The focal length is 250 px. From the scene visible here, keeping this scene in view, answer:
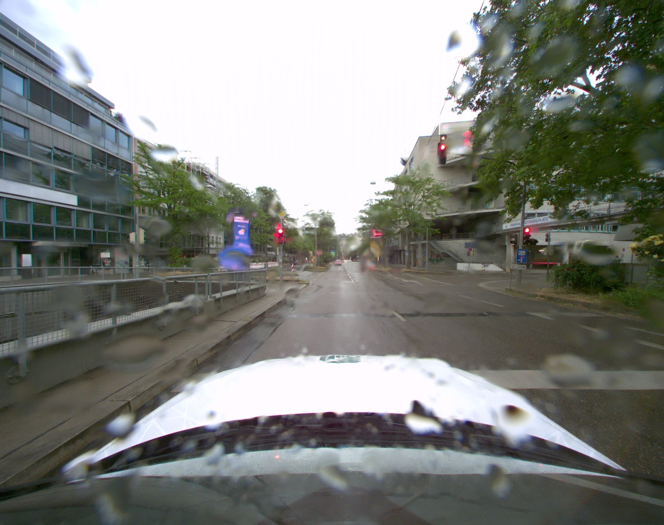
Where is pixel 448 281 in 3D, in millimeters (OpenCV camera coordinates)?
(8759, 1562, 19527)

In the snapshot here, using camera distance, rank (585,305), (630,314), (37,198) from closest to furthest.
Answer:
(630,314), (585,305), (37,198)

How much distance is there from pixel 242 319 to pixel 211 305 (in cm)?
79

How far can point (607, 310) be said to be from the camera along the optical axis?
7.55 metres

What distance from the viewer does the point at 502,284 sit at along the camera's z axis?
16075 mm

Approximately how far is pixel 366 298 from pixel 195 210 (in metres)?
23.6

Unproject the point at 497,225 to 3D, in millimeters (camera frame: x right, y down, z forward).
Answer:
(24124, -5294, 37351)

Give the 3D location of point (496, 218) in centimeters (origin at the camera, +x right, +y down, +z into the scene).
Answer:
(2420, -641, 3752)

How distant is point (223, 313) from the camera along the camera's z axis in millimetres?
6766

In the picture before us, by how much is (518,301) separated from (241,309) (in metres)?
9.94

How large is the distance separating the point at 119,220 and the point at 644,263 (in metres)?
38.1

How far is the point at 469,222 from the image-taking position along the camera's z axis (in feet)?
154

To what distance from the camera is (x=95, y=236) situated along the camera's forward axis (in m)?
24.1

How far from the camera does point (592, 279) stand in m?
9.34

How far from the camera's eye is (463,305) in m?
8.63

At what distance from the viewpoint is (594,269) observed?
949cm

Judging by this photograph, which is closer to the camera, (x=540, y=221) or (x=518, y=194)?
(x=518, y=194)

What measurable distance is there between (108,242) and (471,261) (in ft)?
146

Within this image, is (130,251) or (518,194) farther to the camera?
(130,251)

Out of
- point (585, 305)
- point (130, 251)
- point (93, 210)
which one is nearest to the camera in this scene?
point (585, 305)

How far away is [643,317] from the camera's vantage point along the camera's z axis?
6570mm

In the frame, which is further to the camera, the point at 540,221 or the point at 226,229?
the point at 226,229

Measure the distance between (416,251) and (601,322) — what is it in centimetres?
4749
